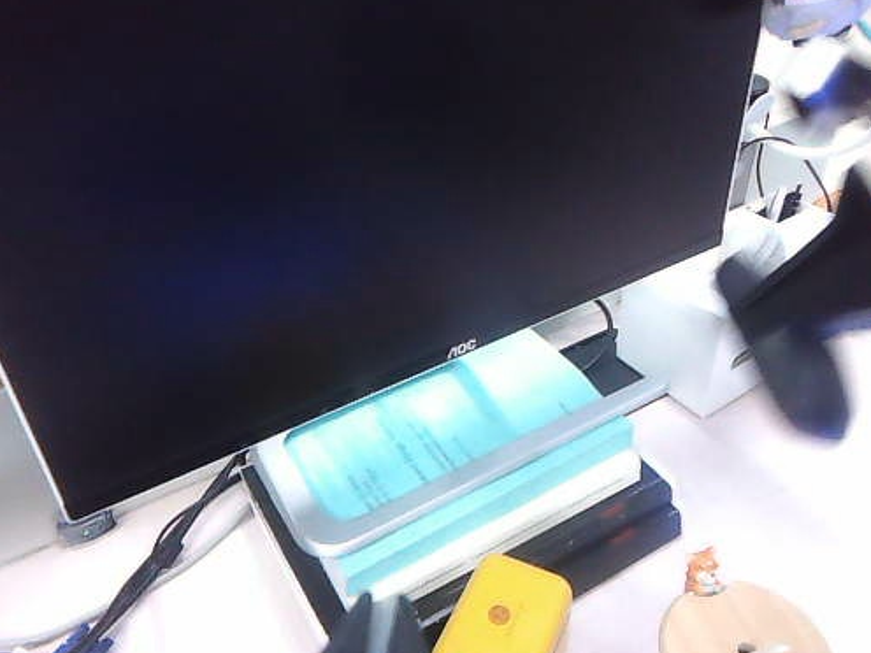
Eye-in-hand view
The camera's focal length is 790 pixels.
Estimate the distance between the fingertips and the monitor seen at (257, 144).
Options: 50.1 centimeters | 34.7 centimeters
34.7 centimeters
